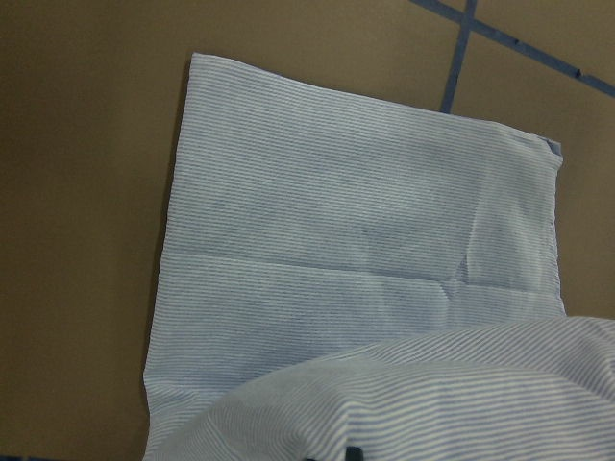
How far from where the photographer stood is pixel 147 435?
1.027ft

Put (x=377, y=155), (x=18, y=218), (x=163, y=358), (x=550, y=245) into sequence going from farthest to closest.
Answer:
(x=550, y=245)
(x=377, y=155)
(x=163, y=358)
(x=18, y=218)

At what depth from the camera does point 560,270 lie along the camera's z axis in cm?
41.3

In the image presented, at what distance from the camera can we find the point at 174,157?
306 millimetres

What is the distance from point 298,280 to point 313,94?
0.138 metres

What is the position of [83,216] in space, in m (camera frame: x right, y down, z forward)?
(-0.147, -0.011, 0.292)

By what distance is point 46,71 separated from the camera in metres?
0.279

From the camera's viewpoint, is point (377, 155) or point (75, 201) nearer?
point (75, 201)

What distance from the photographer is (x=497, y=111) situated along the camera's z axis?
37.9 cm

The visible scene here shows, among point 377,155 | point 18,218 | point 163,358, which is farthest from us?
point 377,155

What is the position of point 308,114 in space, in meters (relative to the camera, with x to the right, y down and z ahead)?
(0.001, -0.086, 0.326)

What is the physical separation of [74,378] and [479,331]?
26.6cm

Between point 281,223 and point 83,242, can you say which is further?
point 281,223

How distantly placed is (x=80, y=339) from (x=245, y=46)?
23.0 centimetres

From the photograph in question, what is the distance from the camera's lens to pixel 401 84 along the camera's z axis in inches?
13.82

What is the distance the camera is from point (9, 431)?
0.289 metres

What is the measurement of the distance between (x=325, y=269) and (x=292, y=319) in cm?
4.5

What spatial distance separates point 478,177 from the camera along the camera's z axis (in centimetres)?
36.9

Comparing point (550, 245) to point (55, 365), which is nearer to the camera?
point (55, 365)

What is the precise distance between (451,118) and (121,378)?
0.314 m

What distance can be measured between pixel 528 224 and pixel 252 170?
246 mm

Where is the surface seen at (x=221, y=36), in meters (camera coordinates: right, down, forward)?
(-0.060, -0.136, 0.308)

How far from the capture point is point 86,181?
29.1cm
